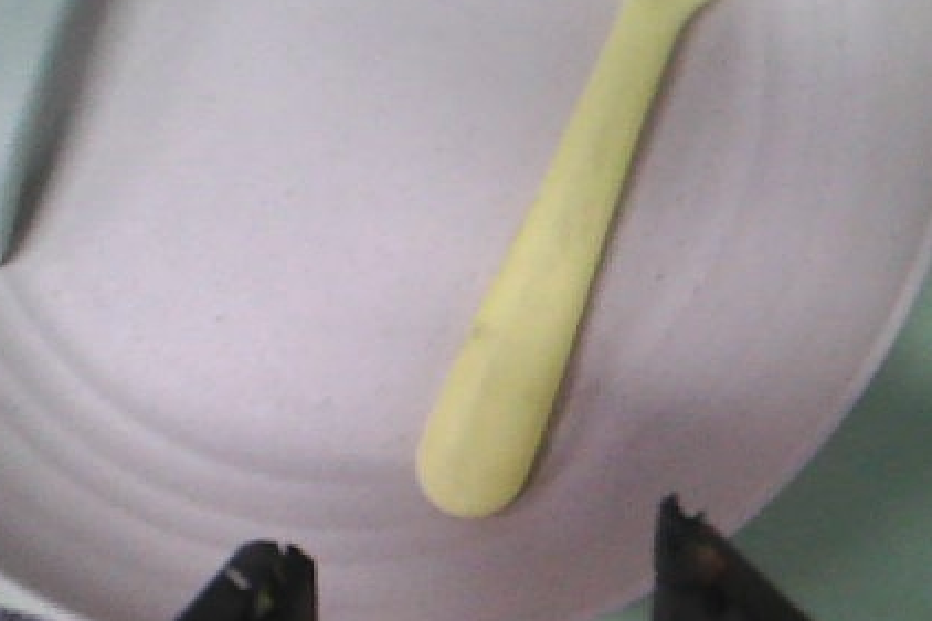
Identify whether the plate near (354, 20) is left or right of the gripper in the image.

left

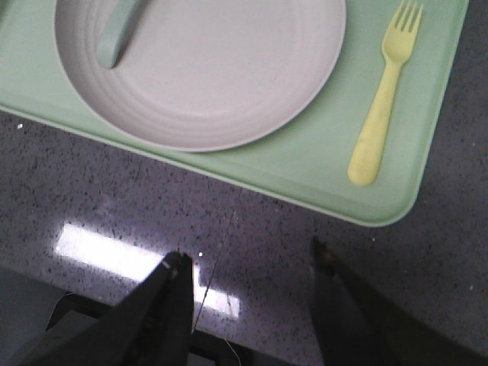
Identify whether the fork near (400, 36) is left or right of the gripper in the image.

right

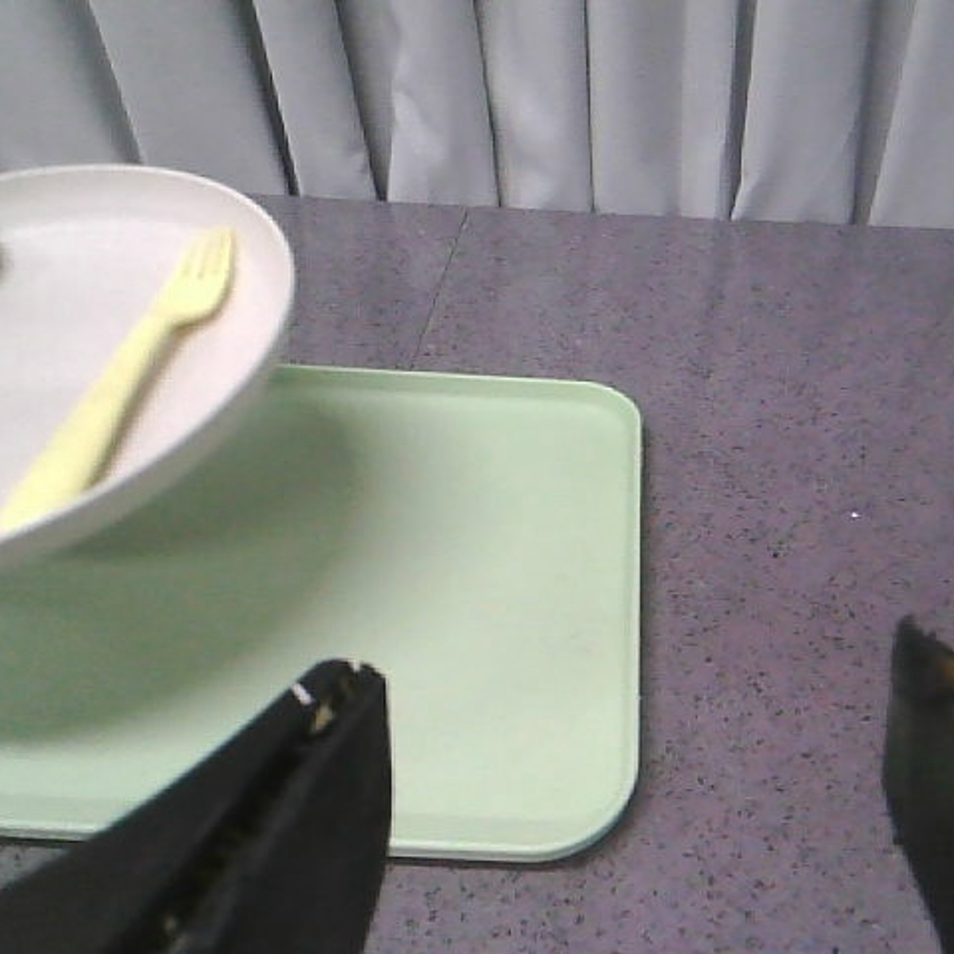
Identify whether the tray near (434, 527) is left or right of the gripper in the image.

left

